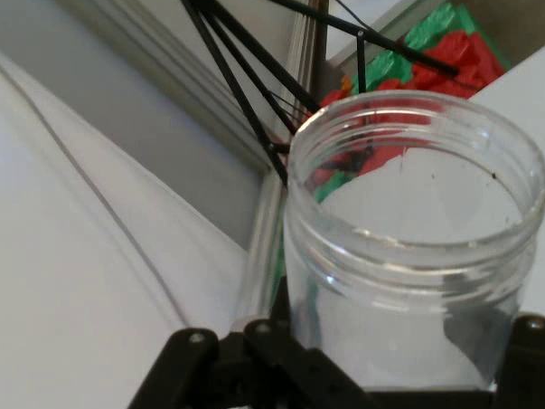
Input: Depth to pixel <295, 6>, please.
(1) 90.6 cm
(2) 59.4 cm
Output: 1
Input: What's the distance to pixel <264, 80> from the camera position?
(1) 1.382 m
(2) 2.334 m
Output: 1
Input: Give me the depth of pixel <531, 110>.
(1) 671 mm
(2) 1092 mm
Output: 1
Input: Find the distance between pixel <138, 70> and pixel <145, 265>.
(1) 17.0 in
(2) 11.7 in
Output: 1
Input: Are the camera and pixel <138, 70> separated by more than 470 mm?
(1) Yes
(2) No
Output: 1
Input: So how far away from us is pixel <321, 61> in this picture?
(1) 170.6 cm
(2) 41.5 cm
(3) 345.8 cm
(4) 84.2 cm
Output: 1
